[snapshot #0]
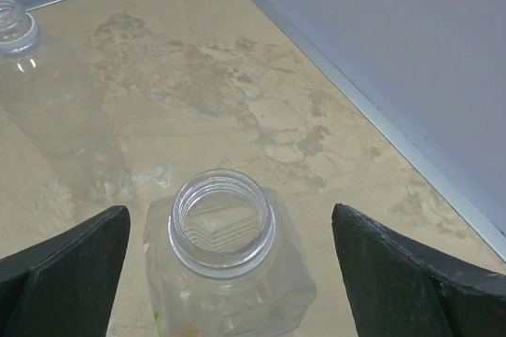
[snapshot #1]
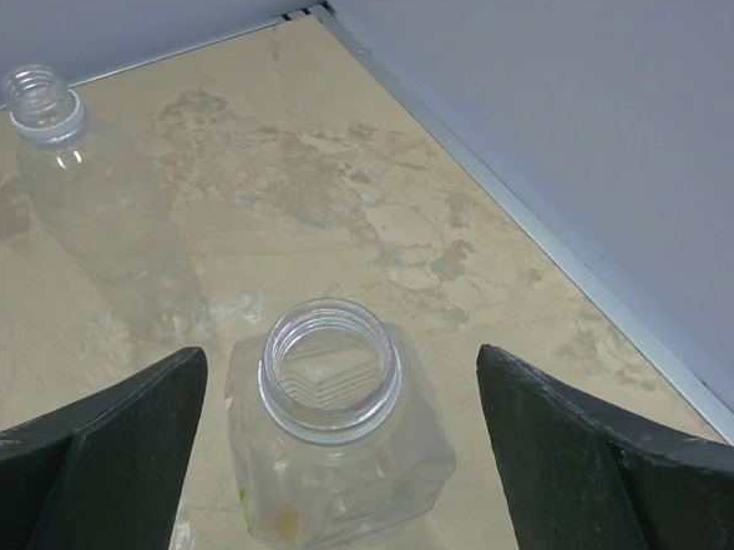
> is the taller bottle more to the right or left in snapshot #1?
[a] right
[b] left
[b]
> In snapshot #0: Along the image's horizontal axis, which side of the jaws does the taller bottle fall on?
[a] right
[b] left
[b]
